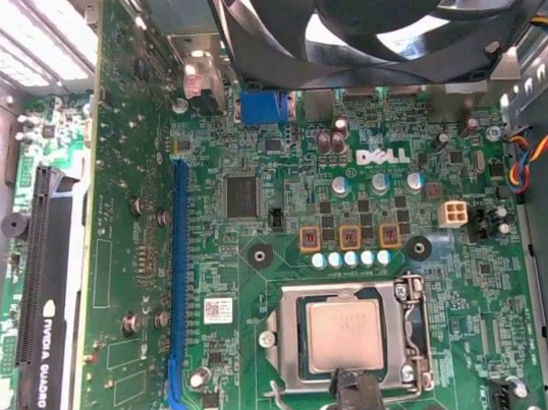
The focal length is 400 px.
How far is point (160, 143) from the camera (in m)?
0.17
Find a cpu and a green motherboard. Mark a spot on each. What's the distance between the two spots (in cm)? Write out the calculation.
Cpu: at (346, 335), depth ≈ 17.6 cm
Green motherboard: at (307, 190), depth ≈ 19.6 cm
Gap in the image plane ≈ 6.7 cm
Depth gap = 19.6 - 17.6 = 2.0 cm
Distance = √(gap in the image plane² + depth gap²) = √(6.7² + 2.0²) = 7.0 cm
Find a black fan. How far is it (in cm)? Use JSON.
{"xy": [377, 17], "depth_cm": 11.6}
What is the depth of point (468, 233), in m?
0.19
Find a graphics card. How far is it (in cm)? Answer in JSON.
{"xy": [51, 272], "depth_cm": 11.7}
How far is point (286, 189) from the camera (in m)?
0.20
